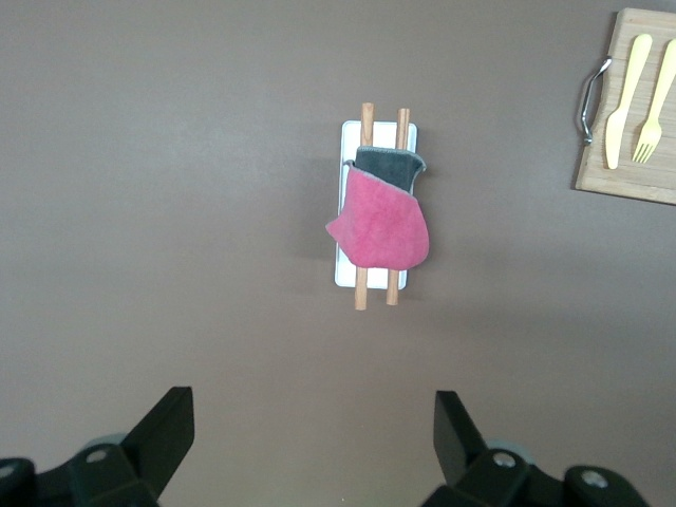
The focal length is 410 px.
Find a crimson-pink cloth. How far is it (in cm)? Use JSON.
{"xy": [378, 229], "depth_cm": 47.8}
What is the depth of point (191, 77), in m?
0.59
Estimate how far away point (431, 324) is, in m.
0.62
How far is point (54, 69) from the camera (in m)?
0.60
